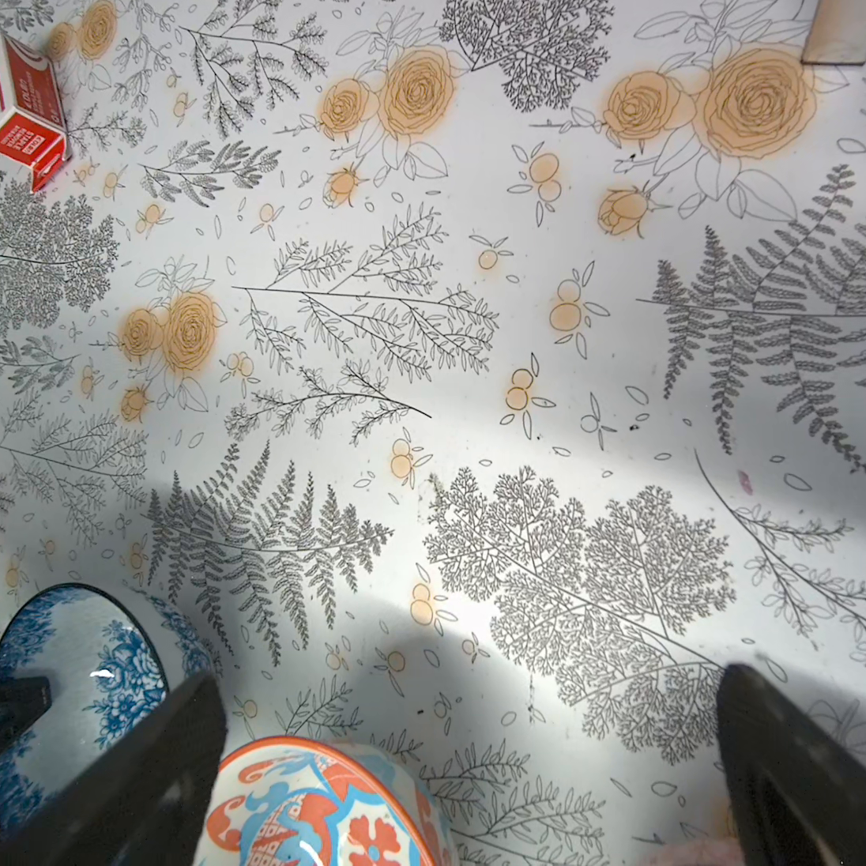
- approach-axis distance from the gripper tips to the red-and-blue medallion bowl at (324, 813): 6.8 centimetres
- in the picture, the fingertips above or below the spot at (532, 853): above
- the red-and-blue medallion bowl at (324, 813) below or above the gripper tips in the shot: below
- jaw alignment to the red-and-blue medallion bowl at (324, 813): 6.3 centimetres to the left, then 16.7 centimetres down
